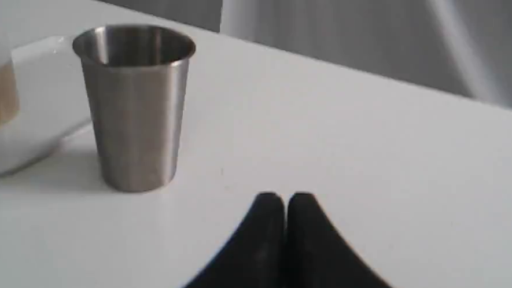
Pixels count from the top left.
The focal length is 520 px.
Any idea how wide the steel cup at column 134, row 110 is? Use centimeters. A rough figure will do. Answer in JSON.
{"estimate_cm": 7}
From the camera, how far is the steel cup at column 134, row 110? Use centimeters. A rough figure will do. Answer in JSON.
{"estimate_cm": 38}
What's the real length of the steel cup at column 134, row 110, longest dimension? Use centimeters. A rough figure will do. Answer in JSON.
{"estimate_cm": 14}
